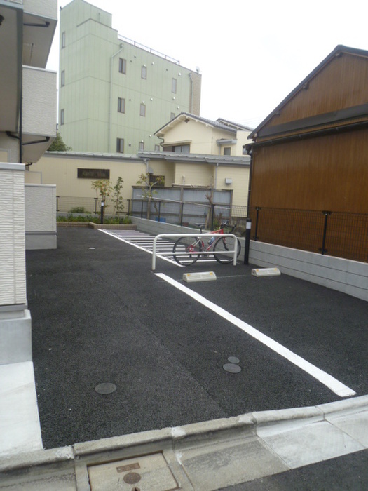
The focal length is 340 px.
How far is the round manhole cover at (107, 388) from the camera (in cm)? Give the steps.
Edges: (94, 389), (116, 388)
True size ~ 16.7 cm
Size in the image = sqrt((116 - 94)**2 + (389 - 388)**2) = 22 px
Depth = focal length * true size / size in the image = 340 * 16.7 / 22 = 258.1 cm
